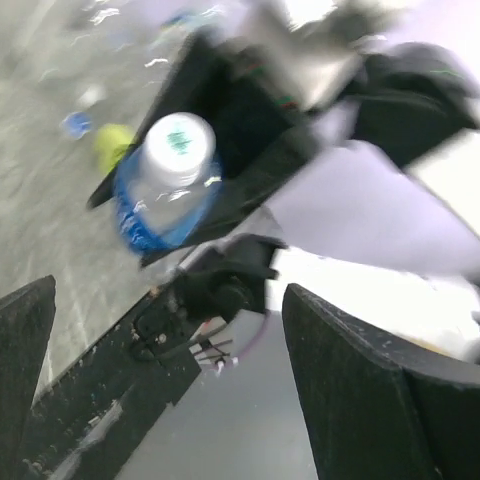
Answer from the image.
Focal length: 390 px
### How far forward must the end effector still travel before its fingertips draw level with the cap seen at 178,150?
The cap seen at 178,150 is 0.067 meters ahead.

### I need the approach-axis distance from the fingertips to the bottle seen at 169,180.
That'd be 0.062 meters.

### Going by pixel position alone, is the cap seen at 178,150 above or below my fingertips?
The cap seen at 178,150 appears above the fingertips in the shot.

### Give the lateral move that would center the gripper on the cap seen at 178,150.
Probably 0.002 meters to the right.

